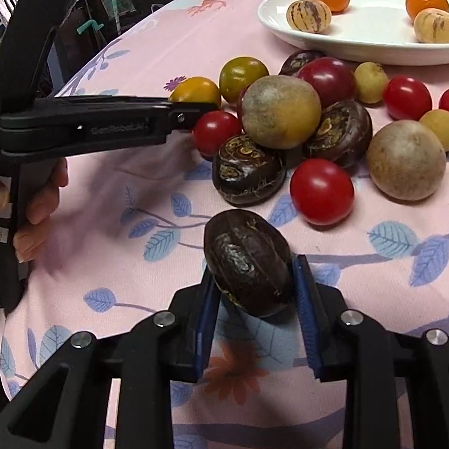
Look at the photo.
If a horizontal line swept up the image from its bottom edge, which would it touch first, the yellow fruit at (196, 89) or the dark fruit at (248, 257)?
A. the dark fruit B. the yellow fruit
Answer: A. the dark fruit
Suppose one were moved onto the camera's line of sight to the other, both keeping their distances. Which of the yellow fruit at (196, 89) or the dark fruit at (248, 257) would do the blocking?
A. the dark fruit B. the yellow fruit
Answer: A. the dark fruit
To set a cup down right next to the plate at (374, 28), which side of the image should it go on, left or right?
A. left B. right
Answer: B. right
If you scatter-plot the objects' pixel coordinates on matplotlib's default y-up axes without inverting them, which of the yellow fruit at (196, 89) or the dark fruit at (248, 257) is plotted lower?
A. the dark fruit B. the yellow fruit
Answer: B. the yellow fruit
